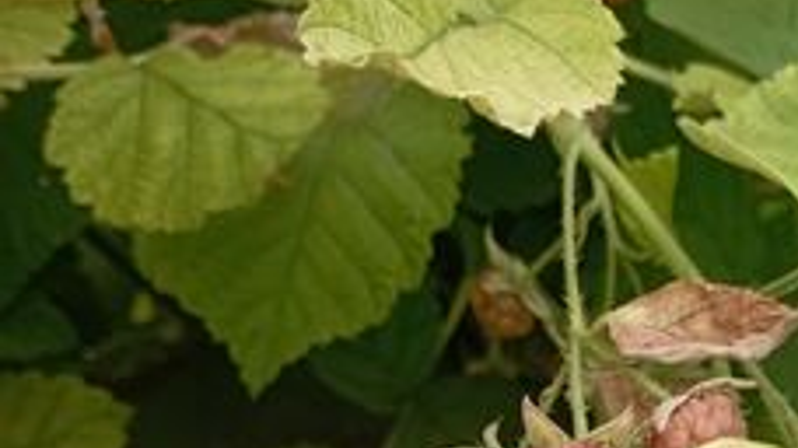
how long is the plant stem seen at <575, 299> About 37 mm
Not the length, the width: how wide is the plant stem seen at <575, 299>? About 2 mm
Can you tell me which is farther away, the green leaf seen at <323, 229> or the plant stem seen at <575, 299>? The green leaf
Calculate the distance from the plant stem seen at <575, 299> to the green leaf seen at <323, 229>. About 99 mm
